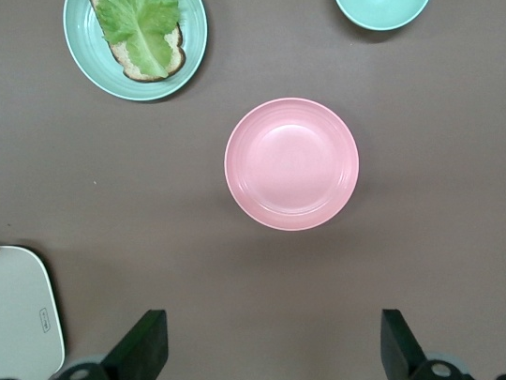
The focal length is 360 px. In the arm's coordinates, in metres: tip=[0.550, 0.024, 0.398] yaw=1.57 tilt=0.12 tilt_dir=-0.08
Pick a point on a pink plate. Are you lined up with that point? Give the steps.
Pink plate: at (291, 164)
Going straight down, the gripper lands at: (293, 166)
Offset right in the image: about -0.003 m
Offset up in the image: about 0.003 m
Image right, in the arm's axes = (cos(yaw), sin(yaw)) = (cos(1.57), sin(1.57)) = (0.001, 1.000)
Image up, in the arm's axes = (-sin(yaw), cos(yaw)) = (-1.000, 0.001)
Move = offset right * image right + offset up * image up = -0.003 * (0.001, 1.000) + 0.003 * (-1.000, 0.001) = (-0.003, -0.003) m
Goal = tip + move = (0.550, 0.024) + (-0.003, -0.003) = (0.547, 0.021) m
Distance to move = sqrt((-0.003)^2 + (-0.003)^2) = 0.004 m
Lined up (within 0.02 m)? 0.004 < 0.02, so yes
